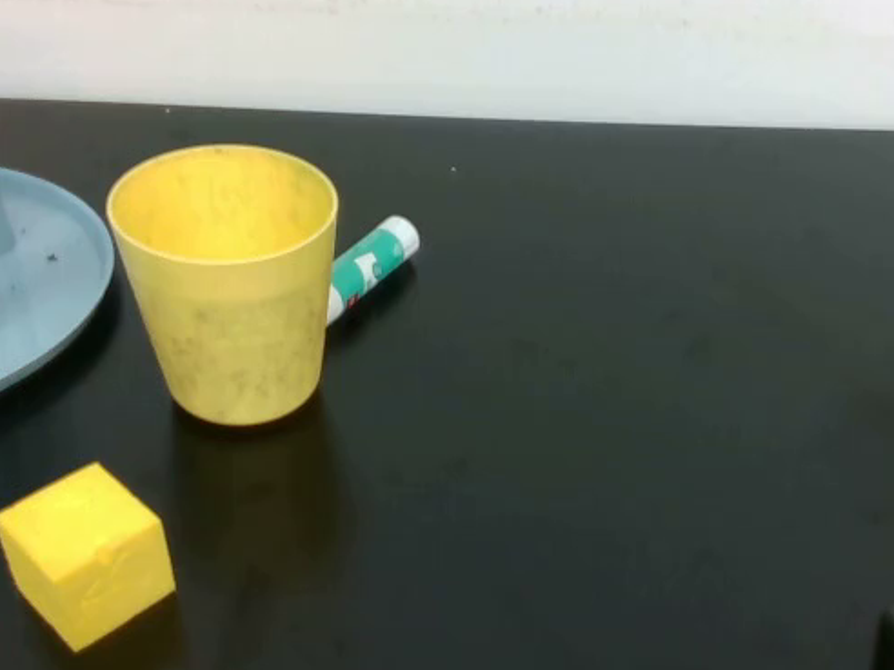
(1) If you measured the cup @ [226, 282] with a tape, what would you get along its longest side, in centimetres?
Solution: 10.2 centimetres
(2) Can I get the width of the cup @ [226, 282], in centimetres?
Solution: 6.5 centimetres
(3) What distance separates the cup @ [226, 282] from the camera, in centimetres?
Solution: 35.5 centimetres
(4) which one closer to camera, the small green-and-white tube @ [371, 266] or the yellow cube @ [86, 554]?
Solution: The yellow cube
